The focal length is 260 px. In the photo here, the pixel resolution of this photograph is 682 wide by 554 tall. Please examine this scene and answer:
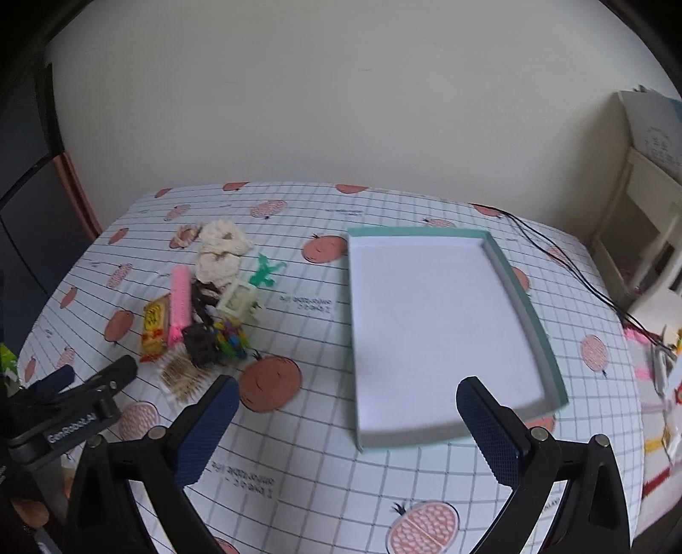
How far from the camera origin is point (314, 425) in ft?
0.750

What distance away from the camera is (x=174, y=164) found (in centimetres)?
61.4

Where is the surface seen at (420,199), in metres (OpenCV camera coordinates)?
(0.152, -0.202, 0.484)

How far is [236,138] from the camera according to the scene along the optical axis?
20.95 inches

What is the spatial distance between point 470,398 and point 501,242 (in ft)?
1.347

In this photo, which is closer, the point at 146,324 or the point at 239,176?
the point at 146,324

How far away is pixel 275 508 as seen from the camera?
0.174m

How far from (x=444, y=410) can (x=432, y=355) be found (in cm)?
6.3

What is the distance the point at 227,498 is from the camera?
0.175 metres

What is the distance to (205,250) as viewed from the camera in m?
0.336

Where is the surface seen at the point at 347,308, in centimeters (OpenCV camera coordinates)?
(0.2, 0.9, 31.8)

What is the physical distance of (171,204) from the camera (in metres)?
0.544

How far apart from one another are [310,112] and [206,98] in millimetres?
307

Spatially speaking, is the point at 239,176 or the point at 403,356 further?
the point at 239,176

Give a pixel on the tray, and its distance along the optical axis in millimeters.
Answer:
[511,293], 310 millimeters

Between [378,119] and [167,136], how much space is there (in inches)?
24.95

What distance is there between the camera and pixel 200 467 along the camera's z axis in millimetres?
65
